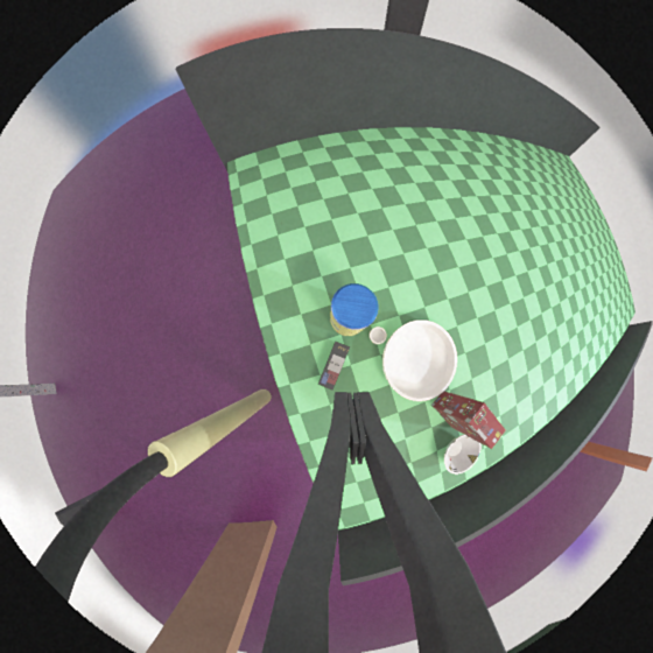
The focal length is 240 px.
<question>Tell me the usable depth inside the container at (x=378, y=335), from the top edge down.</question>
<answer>~11 millimetres</answer>
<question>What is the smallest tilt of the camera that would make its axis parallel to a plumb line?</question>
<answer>~7°</answer>
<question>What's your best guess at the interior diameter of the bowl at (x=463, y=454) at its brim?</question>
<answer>~83 millimetres</answer>
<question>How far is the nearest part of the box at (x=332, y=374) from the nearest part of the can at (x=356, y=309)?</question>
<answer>~16 millimetres</answer>
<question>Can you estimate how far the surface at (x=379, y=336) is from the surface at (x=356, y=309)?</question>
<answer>~135 millimetres</answer>
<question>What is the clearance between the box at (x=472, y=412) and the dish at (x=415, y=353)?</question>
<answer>~12 millimetres</answer>
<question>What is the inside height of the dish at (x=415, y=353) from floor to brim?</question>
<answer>~25 millimetres</answer>
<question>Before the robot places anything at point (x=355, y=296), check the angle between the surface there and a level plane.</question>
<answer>~0°</answer>
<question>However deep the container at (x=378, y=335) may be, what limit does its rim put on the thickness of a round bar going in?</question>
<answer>~27 millimetres</answer>
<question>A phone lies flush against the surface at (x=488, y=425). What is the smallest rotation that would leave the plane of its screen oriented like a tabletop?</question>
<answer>~0°</answer>
